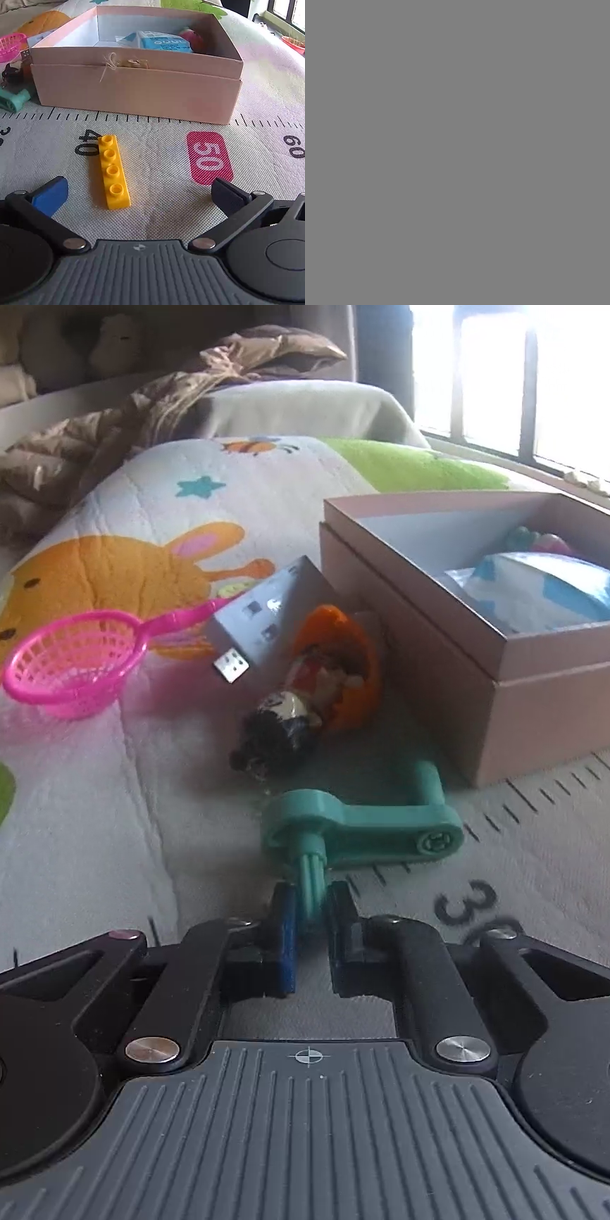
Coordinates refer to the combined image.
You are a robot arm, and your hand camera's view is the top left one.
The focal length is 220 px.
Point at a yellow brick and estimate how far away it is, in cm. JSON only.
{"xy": [114, 171], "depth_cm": 15.4}
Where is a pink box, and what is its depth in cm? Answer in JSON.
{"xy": [136, 75], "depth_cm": 18.8}
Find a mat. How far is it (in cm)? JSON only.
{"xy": [269, 164], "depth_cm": 16.9}
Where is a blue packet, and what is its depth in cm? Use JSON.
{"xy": [160, 41], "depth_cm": 24.6}
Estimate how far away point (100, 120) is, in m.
0.211
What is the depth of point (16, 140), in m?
0.190
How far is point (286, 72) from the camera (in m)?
0.294
